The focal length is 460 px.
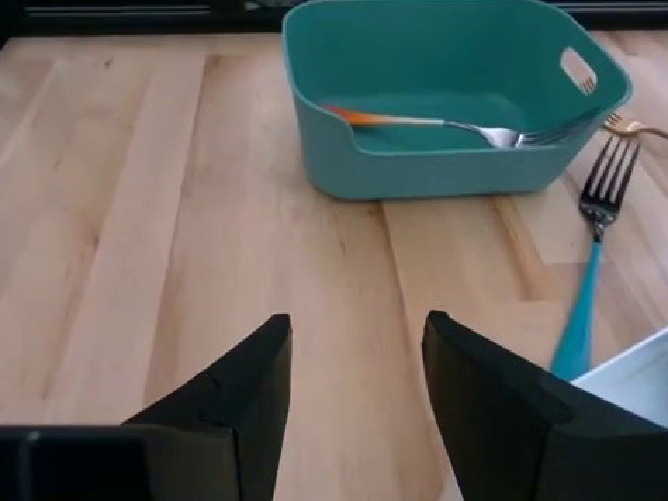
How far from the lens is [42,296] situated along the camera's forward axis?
0.252 metres

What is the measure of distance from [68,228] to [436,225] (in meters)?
0.238

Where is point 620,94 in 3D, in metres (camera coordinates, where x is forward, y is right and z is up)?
(0.284, 0.176, 0.096)

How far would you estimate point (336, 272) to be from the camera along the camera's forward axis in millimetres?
273

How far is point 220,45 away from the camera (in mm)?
442

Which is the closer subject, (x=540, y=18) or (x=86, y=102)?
(x=540, y=18)

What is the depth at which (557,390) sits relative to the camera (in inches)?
2.73

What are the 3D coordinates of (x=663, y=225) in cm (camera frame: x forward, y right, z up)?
(31.1, 22.1, 1.7)

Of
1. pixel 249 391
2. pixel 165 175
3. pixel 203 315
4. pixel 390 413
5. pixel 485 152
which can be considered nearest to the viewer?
pixel 249 391

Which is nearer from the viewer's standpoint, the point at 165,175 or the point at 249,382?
the point at 249,382

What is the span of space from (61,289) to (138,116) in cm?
17.0

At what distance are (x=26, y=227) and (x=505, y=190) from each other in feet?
1.039

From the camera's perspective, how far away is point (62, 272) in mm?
263

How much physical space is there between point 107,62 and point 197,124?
137 mm

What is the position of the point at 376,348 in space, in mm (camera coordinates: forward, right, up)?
(243, 22, -52)

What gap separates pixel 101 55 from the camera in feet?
1.382

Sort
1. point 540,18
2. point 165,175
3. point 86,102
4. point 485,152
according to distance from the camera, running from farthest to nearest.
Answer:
point 86,102 > point 540,18 > point 165,175 > point 485,152

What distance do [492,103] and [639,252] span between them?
16.9 cm

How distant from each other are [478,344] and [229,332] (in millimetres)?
179

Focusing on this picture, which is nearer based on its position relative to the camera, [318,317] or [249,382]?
[249,382]

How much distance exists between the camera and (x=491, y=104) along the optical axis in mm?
389

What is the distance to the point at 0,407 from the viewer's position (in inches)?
8.32

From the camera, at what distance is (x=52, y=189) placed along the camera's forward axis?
0.306m
